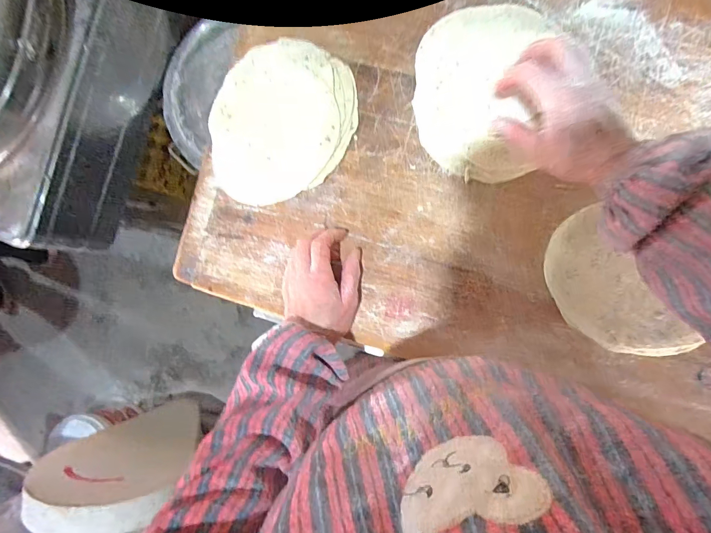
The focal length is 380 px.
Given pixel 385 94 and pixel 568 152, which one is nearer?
pixel 568 152

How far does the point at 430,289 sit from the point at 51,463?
97.6 centimetres

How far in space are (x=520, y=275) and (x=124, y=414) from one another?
1509 mm

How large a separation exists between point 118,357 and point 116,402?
0.179 metres

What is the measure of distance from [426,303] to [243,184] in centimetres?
25.6

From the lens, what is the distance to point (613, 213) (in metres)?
0.289

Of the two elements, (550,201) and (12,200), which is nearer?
(550,201)

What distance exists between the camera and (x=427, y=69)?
0.413 m

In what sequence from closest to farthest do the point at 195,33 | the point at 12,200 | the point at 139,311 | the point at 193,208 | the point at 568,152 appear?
1. the point at 568,152
2. the point at 193,208
3. the point at 12,200
4. the point at 195,33
5. the point at 139,311

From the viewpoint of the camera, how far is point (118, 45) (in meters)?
0.737

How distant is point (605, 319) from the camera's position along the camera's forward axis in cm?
37.3

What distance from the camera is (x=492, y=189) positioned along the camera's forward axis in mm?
406

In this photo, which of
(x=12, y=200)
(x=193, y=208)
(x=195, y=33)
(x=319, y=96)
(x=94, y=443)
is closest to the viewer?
(x=319, y=96)

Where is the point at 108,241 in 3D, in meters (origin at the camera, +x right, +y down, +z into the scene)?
(-0.587, -0.060, 0.890)

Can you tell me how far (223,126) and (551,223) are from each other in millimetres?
382

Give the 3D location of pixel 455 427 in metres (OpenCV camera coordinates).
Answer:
(0.055, 0.089, 0.208)

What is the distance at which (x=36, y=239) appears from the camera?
70.0 cm

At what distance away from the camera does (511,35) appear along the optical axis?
0.393 metres

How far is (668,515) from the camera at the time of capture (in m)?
0.140

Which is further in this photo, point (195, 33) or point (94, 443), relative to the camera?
point (94, 443)

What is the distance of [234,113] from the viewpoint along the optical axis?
0.438 m

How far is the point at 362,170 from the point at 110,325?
1435 mm

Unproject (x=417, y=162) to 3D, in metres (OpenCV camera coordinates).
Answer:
(0.069, -0.117, 0.421)
